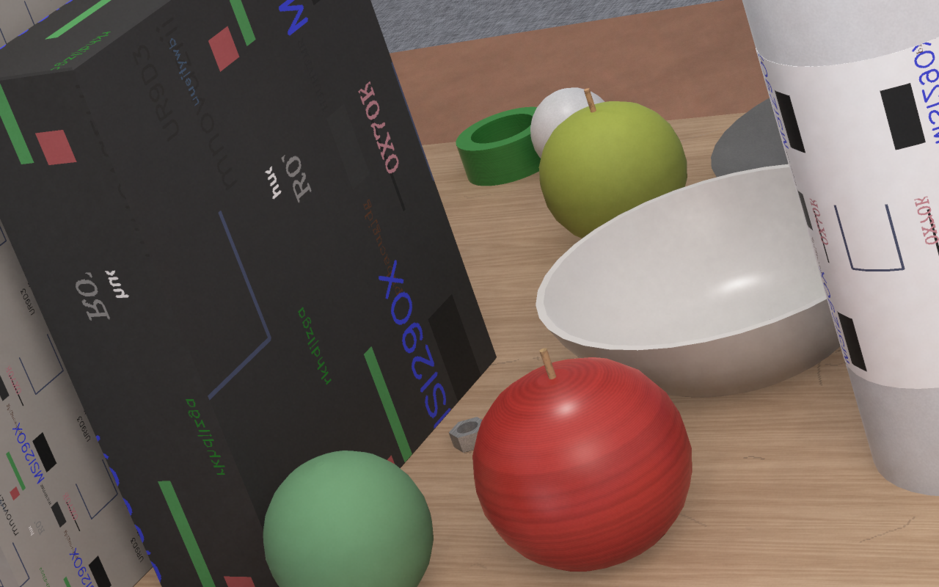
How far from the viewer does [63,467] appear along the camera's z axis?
0.814 meters

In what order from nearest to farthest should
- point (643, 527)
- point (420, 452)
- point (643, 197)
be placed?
point (643, 527), point (420, 452), point (643, 197)

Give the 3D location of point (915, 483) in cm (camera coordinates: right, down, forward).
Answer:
(14.2, 6.0, 72.8)

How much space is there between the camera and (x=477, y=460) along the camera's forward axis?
73.7 cm

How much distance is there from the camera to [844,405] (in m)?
0.795

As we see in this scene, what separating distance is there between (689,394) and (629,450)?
0.338ft

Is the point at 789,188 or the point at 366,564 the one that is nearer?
the point at 366,564

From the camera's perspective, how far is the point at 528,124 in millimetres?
1114

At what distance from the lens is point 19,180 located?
757mm

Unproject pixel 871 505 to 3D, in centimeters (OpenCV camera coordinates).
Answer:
(12.9, 6.8, 73.2)

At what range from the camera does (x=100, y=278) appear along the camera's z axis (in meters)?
0.762

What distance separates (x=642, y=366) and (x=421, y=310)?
0.374ft

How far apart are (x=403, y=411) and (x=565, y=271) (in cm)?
8.2

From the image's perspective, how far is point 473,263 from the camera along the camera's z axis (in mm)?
1014

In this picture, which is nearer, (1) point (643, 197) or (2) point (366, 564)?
(2) point (366, 564)

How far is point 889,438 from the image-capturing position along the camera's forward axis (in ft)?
2.385

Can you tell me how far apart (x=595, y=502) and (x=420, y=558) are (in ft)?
0.231
